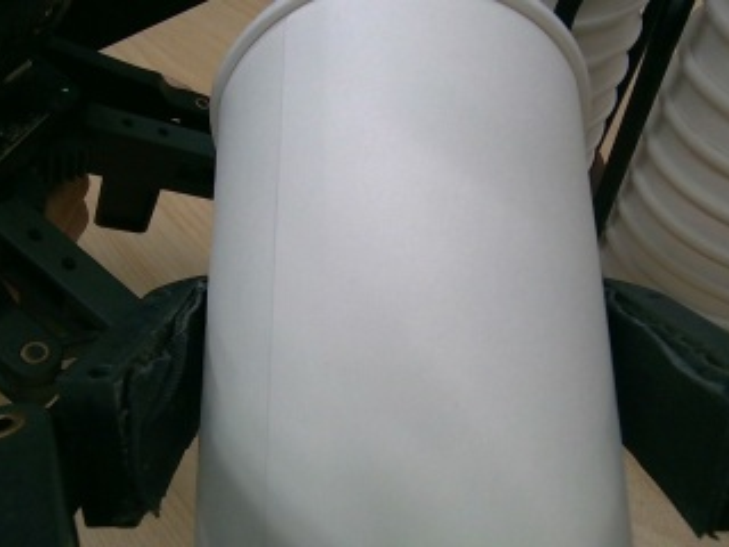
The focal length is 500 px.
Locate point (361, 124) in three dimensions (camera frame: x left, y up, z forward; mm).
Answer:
(0, 21, 69)

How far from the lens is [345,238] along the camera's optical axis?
0.065 meters

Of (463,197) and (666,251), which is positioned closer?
(463,197)

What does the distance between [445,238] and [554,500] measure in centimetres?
3.5

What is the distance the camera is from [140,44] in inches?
15.58

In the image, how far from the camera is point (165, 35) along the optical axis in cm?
40.0

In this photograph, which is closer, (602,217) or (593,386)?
(593,386)

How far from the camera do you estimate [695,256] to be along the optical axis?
0.485ft

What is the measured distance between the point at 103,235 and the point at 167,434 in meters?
0.237

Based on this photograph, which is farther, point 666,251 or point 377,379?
point 666,251

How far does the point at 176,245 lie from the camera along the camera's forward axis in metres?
0.264

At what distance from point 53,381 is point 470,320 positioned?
88mm

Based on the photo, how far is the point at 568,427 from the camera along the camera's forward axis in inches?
2.54

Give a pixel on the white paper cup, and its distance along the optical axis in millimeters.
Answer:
[408, 283], 63 millimeters

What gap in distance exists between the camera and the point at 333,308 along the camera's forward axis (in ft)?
0.207

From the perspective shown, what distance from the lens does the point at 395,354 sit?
0.061m

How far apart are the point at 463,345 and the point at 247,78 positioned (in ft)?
0.178

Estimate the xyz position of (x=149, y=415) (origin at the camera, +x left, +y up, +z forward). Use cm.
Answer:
(2.8, -1.9, 6.5)
